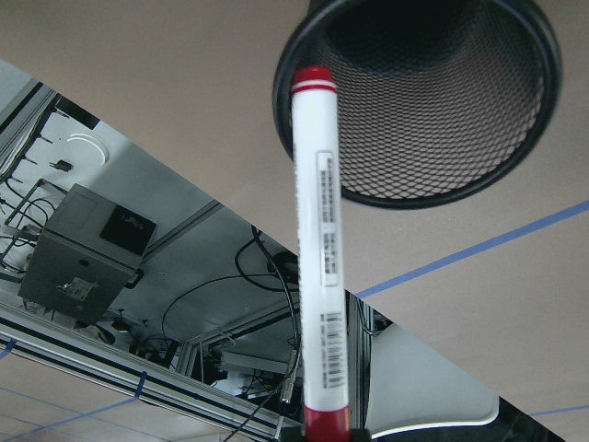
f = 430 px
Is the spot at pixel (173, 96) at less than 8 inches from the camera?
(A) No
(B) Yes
(A)
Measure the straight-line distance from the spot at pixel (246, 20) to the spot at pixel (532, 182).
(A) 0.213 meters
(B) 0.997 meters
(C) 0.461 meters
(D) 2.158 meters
(A)
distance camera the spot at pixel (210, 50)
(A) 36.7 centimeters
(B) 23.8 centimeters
(B)
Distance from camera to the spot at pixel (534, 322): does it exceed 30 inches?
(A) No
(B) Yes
(A)
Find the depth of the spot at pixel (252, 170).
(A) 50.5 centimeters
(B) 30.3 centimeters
(B)
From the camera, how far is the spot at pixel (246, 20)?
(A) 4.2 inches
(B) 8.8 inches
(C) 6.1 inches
(B)
